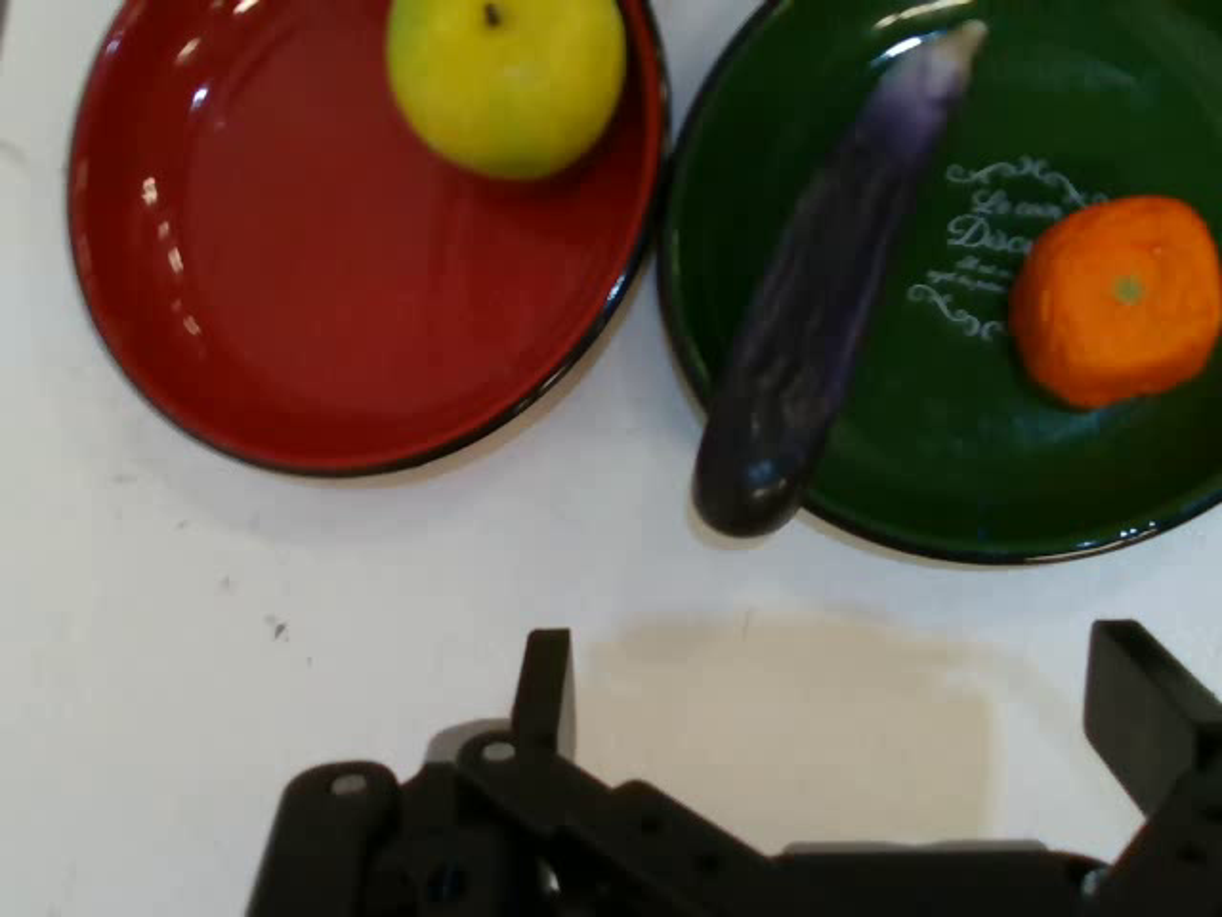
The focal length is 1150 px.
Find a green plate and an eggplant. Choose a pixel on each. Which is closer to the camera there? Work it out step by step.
Green plate: at (951, 463), depth: about 40.6 cm
Eggplant: at (783, 383), depth: about 35.9 cm
Comparison: 35.9 < 40.6
Answer: eggplant
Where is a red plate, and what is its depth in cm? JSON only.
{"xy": [333, 304], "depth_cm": 47.3}
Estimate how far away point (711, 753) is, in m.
0.418
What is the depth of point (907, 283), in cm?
41.7
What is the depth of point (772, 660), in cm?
41.7
